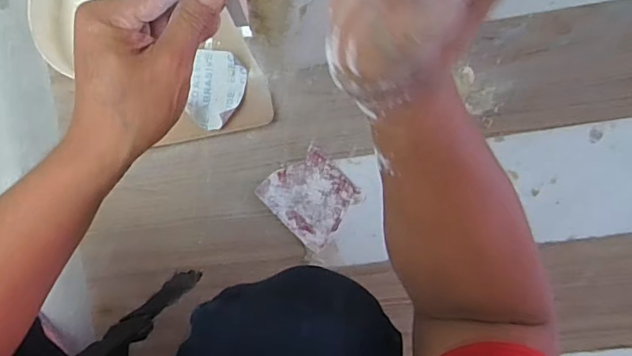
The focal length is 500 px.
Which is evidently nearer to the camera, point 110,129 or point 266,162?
point 110,129

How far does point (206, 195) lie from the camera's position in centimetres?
68.3

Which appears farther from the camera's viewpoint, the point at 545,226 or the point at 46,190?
the point at 545,226

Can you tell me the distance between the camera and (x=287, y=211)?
2.247ft

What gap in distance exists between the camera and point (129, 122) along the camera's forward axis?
288mm

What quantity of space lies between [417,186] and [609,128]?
1.710ft

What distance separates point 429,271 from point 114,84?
22.6cm

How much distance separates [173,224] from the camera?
2.242ft

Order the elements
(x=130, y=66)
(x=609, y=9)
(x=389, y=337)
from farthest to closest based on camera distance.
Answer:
(x=609, y=9), (x=389, y=337), (x=130, y=66)

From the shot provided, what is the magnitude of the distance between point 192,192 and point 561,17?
1.732 ft

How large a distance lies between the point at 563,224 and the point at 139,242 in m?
0.575

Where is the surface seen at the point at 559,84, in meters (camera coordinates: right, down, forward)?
(0.303, -0.115, 0.667)

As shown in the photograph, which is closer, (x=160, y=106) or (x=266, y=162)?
(x=160, y=106)

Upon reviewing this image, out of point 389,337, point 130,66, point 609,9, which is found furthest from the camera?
point 609,9

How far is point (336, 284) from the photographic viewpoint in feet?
1.188

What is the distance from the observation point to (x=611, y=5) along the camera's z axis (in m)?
0.671

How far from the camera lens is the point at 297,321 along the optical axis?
348 mm

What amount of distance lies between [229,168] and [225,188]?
2.9cm

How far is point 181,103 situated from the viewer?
11.98 inches

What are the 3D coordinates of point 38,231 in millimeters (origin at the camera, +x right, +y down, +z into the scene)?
(-169, 32, 286)

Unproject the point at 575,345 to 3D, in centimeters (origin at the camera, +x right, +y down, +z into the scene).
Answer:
(35.0, 22.9, 70.2)

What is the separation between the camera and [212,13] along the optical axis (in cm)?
31.1

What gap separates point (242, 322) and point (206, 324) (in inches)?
1.52
